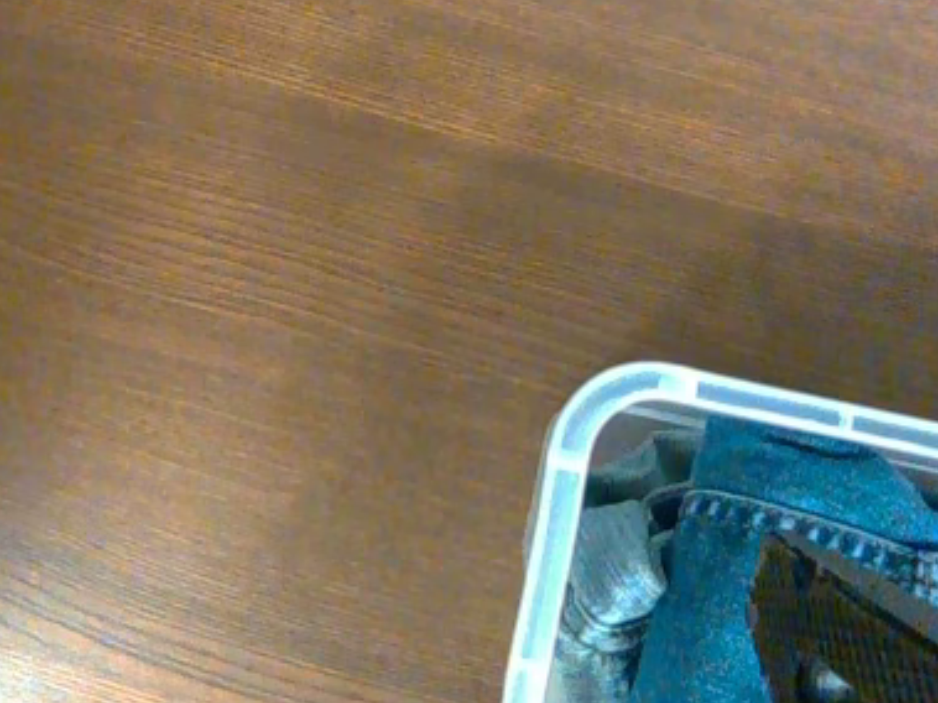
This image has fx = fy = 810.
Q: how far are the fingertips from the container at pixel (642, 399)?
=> The container at pixel (642, 399) is 15 centimeters away.
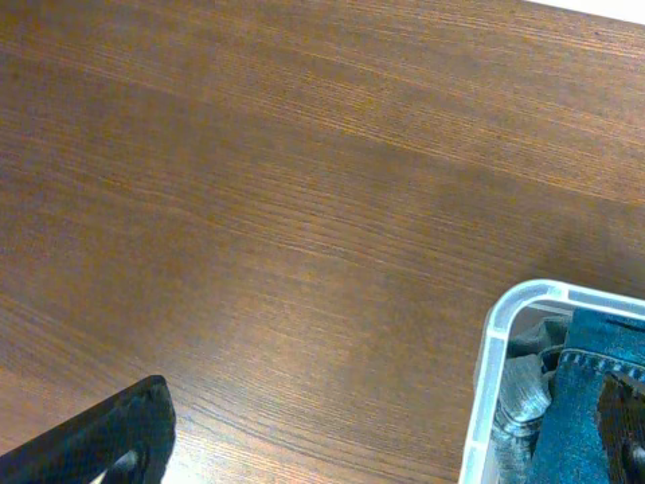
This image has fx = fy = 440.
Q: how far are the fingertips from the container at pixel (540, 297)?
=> The container at pixel (540, 297) is 15 centimeters away.
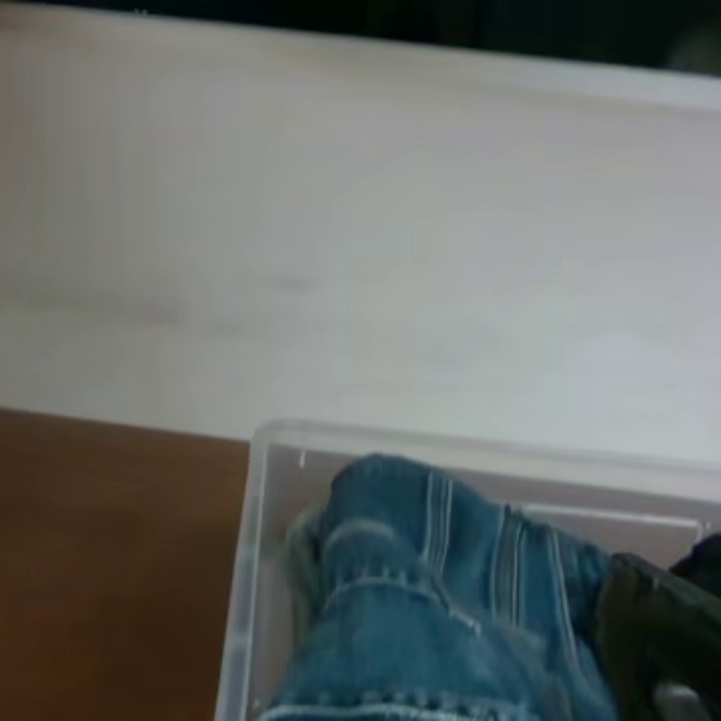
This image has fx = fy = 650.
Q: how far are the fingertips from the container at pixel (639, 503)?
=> The container at pixel (639, 503) is 39 centimeters away.
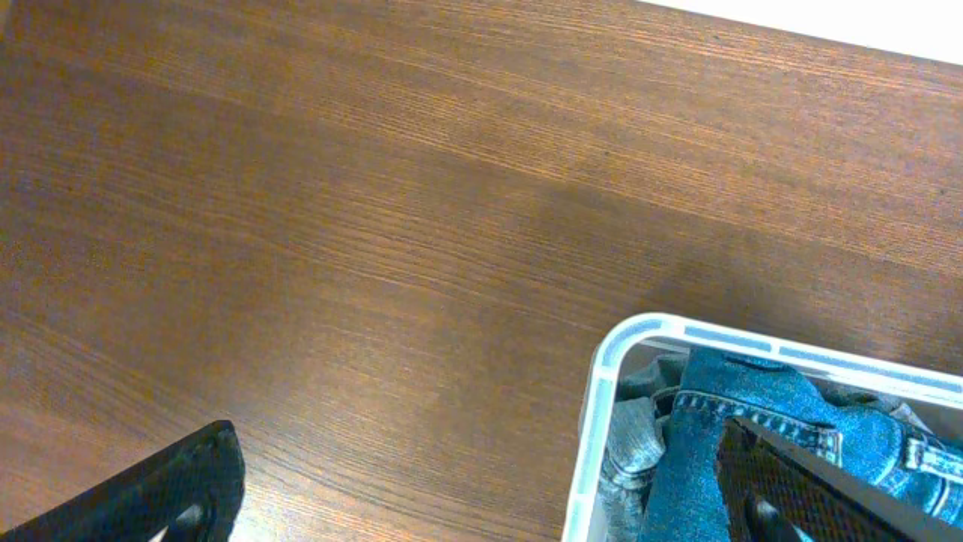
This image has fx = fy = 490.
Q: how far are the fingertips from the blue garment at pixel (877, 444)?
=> The blue garment at pixel (877, 444) is 23 centimeters away.
